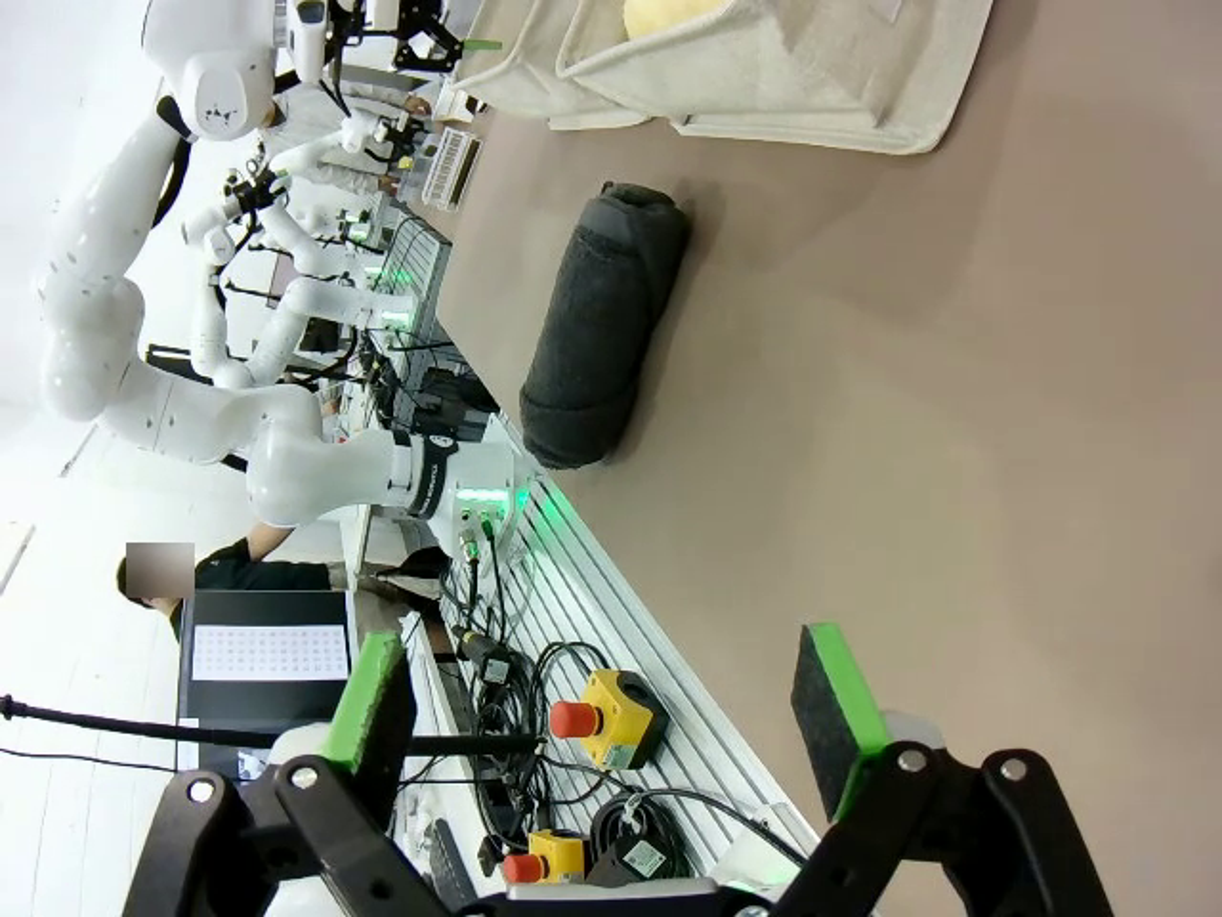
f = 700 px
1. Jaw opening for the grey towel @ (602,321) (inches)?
About 3.0 inches across.
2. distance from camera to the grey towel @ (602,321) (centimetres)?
Estimated at 46.8 centimetres.
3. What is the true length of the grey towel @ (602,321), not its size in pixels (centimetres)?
Roughly 21.2 centimetres at its longest.
